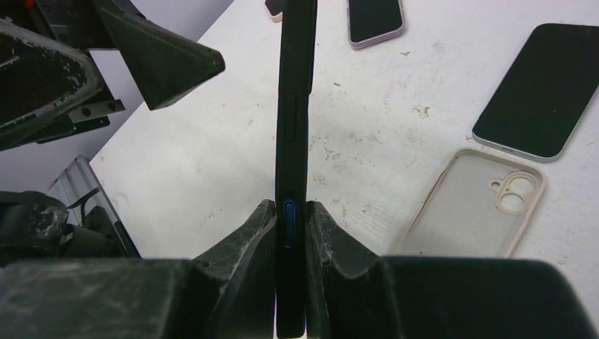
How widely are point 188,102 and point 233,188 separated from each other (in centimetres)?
23.5

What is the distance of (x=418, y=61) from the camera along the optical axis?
36.7 centimetres

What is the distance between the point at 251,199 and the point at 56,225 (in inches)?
9.22

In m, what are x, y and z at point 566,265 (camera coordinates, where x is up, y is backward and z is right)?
(-0.070, -0.220, 0.196)

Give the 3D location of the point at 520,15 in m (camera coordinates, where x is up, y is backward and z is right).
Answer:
(0.169, -0.334, 0.246)

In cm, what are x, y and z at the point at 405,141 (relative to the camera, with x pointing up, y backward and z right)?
(2.9, -32.5, 11.4)

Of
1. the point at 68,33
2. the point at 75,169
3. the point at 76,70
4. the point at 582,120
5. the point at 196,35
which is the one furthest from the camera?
the point at 196,35

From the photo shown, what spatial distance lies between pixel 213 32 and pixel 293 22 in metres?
0.600

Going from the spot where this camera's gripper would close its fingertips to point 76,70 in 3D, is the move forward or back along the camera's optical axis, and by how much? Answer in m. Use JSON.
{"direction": "back", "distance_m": 0.034}

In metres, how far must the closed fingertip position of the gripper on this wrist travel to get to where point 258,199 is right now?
0.231

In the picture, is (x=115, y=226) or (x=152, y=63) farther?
(x=115, y=226)

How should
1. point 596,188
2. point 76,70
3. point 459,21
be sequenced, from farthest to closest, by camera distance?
point 459,21, point 596,188, point 76,70

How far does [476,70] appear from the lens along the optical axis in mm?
327

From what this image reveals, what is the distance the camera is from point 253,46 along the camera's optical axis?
543 millimetres

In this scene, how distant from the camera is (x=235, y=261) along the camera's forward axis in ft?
0.245

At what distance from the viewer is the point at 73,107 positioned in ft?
0.410

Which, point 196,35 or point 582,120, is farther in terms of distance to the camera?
point 196,35

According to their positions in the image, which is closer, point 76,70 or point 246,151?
point 76,70

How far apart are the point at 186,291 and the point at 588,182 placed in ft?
1.033

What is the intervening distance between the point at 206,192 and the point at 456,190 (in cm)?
30.6

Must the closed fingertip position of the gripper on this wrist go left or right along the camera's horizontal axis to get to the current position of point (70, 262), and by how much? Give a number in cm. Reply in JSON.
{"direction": "left", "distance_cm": 2.2}

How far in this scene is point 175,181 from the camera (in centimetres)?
46.2

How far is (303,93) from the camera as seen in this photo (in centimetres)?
11.6

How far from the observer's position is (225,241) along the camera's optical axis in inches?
3.64

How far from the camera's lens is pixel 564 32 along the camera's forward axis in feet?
0.966

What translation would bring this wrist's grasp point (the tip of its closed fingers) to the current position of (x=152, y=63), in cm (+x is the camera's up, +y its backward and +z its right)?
(9.1, -6.3, -9.7)

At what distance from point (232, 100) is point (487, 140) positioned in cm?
36.2
